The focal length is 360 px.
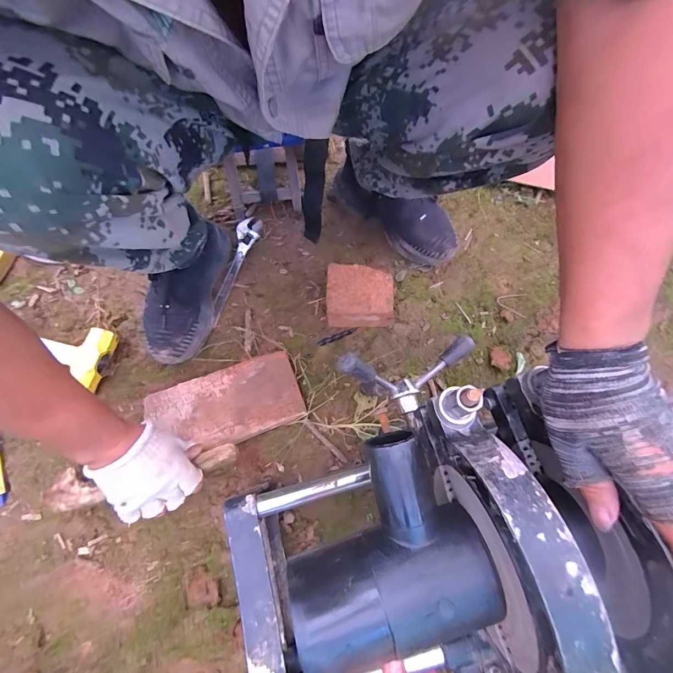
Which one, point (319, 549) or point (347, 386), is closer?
point (319, 549)

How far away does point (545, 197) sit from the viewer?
2.379 feet

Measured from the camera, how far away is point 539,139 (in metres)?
0.301

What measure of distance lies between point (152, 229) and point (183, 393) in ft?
0.967

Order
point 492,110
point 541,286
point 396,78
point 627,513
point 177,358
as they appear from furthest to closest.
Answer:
point 541,286 → point 177,358 → point 396,78 → point 492,110 → point 627,513

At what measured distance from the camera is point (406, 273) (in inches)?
26.77

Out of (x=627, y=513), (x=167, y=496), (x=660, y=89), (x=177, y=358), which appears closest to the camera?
(x=660, y=89)

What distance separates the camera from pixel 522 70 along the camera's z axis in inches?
10.20

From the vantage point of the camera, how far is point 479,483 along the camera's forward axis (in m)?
0.281

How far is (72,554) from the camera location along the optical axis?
527mm

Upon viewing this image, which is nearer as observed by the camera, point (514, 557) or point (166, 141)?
point (514, 557)

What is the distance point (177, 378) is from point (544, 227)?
757 millimetres

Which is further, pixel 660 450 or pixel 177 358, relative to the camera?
pixel 177 358

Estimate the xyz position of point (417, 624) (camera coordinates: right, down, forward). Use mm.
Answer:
(59, 212, 262)

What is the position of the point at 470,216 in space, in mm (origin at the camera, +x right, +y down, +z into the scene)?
(275, -246, 729)

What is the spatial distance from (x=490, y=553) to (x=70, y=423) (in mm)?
404

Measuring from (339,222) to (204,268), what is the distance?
28.0 centimetres

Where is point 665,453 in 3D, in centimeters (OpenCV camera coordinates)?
(20.6, 7.3, 22.4)

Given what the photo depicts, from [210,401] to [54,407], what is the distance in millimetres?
226

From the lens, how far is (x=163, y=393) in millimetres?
560

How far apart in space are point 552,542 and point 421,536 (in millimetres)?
100

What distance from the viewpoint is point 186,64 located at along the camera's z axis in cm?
23.1

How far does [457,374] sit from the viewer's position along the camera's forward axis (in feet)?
2.010
